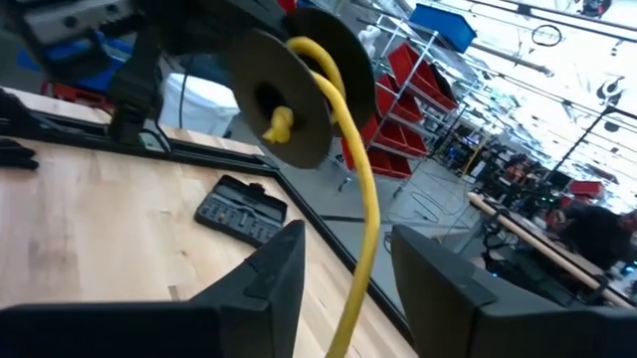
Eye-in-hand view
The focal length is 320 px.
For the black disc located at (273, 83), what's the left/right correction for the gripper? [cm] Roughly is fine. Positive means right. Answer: -3
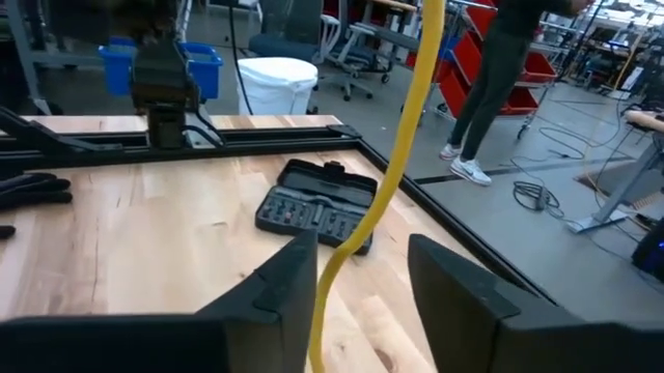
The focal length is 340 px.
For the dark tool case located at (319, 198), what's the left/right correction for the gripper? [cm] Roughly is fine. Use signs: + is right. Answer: -3
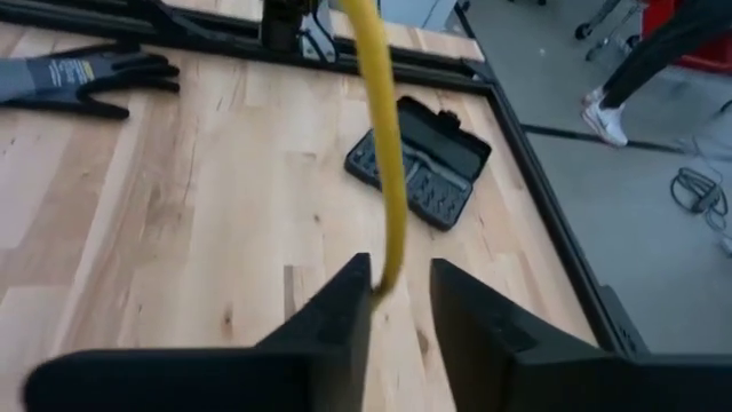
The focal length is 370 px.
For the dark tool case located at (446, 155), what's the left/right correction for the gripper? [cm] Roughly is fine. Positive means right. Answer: 10
